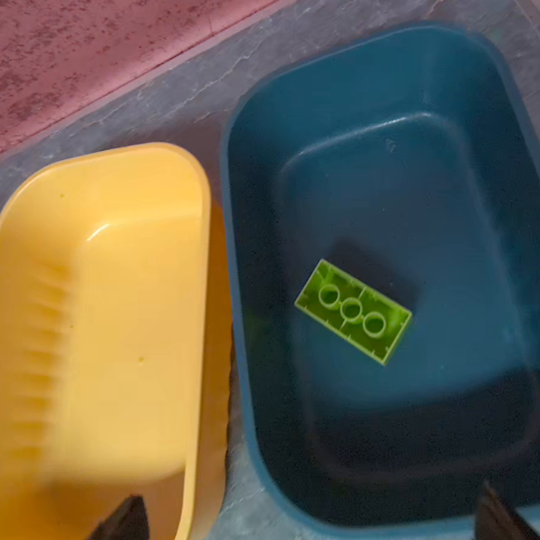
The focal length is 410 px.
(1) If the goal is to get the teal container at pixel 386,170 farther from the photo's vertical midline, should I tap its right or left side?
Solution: left
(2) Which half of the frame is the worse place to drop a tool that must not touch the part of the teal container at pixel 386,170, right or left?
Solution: right
